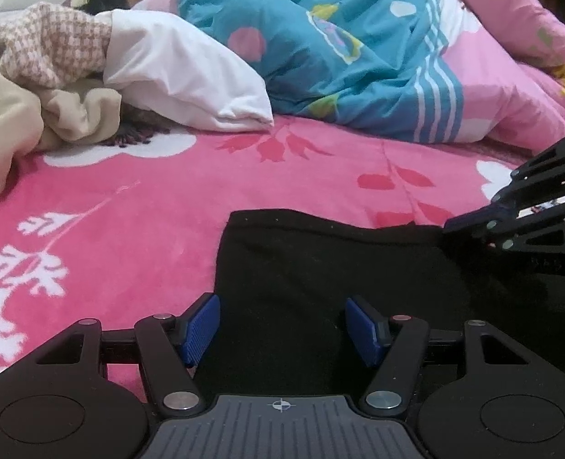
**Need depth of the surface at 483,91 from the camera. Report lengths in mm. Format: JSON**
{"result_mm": 421}

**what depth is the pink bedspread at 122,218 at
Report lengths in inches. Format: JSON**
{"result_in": 8.8}

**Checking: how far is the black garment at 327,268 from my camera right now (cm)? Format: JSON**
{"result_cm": 18.9}

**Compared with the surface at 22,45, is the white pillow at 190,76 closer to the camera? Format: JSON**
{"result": false}

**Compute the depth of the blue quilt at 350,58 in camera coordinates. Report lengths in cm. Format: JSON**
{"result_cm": 48.4}

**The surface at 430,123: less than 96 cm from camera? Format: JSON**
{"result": true}

